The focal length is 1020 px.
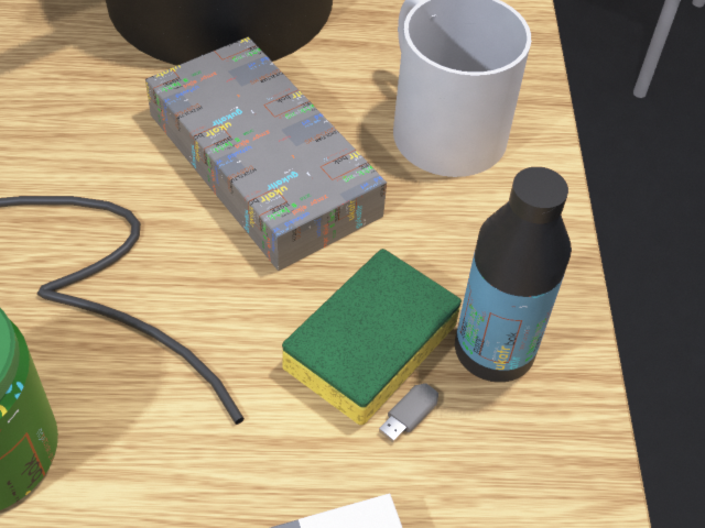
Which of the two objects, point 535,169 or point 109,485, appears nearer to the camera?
point 535,169

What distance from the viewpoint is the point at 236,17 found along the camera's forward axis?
78.1 cm

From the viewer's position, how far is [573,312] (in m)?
0.691

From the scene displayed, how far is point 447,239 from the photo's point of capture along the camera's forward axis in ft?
2.381

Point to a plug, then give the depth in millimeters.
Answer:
(410,411), 630 millimeters

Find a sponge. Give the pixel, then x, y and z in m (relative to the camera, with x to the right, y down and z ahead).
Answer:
[370, 336], at (0.011, 0.045, 0.638)

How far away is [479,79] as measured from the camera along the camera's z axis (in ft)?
2.254

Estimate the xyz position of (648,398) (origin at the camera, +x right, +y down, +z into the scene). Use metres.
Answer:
(0.511, 0.233, 1.757)

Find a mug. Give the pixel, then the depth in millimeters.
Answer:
(453,102), 705 millimeters

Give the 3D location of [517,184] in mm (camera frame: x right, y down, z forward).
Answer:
(88, -43, 547)

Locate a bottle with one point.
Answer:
(514, 278)

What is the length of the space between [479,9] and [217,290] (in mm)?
280

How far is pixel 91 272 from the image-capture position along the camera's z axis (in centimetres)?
68.8

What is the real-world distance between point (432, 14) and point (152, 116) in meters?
0.226

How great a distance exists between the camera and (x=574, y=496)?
23.95 inches

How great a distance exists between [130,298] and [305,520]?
209 mm

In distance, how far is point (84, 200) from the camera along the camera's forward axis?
28.52 inches

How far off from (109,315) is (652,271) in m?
1.457

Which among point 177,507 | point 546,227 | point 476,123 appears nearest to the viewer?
point 546,227

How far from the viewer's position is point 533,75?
836 mm

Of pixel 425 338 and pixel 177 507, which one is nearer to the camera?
pixel 177 507
